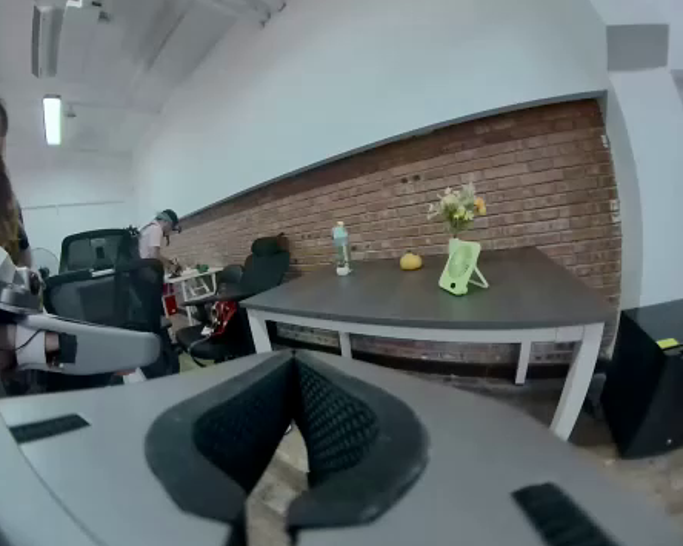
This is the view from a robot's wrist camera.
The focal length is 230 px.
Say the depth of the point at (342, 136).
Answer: 1.23 metres.
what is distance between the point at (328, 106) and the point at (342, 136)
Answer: 0.23 metres.
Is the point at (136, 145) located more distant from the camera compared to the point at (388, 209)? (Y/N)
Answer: Y.
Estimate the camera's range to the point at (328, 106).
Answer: 1.22 metres.
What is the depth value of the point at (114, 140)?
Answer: 2.41 metres.
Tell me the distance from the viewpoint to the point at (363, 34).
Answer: 0.97 metres.
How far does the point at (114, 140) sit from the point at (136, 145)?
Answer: 0.44 metres.
